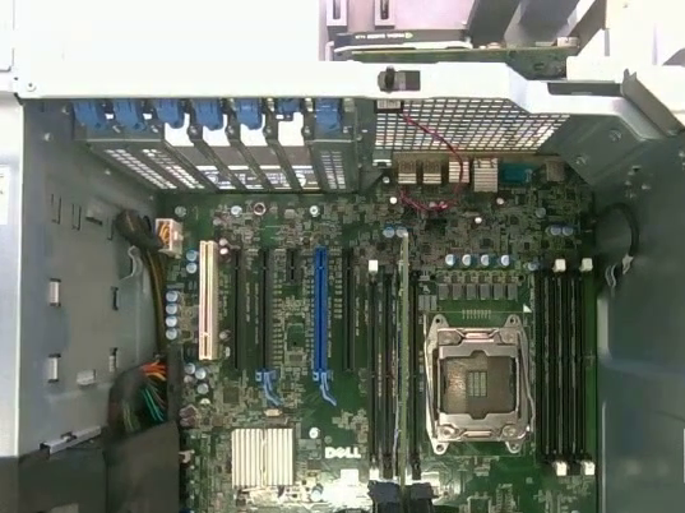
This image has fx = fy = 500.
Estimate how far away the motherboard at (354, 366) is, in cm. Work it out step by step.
Real size ≈ 30.4 cm
Edges: (186, 374), (593, 355)
Apparent size = √((593 - 186)² + (374 - 355)²) = 407 px
Depth = focal length · real size / apparent size = 500 · 30.4 / 407 = 37.3 cm
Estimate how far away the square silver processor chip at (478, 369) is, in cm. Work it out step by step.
Real size ≈ 8.3 cm
Edges: (478, 329), (480, 441)
Apparent size = √((480 - 478)² + (441 - 329)²) = 112 px
Depth = focal length · real size / apparent size = 500 · 8.3 / 112 = 37.1 cm
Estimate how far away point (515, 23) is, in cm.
39.6
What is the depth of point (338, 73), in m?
0.23
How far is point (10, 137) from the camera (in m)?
0.23
